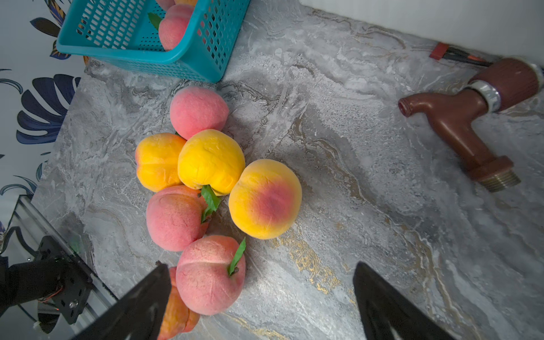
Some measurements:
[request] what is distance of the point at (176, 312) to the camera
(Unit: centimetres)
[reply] About 21.1 cm.
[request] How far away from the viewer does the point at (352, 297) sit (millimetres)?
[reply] About 196 mm.
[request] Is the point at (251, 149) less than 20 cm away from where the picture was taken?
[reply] No.
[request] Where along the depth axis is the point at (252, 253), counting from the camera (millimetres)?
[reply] About 245 mm.
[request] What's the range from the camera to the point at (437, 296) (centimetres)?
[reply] About 17.3 cm.
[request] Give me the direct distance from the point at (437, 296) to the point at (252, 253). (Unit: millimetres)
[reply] About 187 mm.
